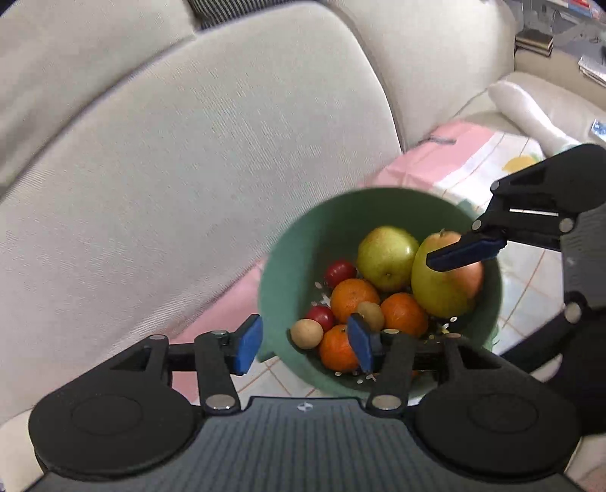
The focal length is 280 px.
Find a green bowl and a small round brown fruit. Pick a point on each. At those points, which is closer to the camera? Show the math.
Green bowl: at (329, 233), depth ~ 28.2 cm
Small round brown fruit: at (306, 333), depth ~ 21.2 cm
Depths: 21.2 < 28.2
Closer to the camera: small round brown fruit
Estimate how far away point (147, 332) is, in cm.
34.5
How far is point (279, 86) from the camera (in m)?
0.33
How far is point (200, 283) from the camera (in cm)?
36.3
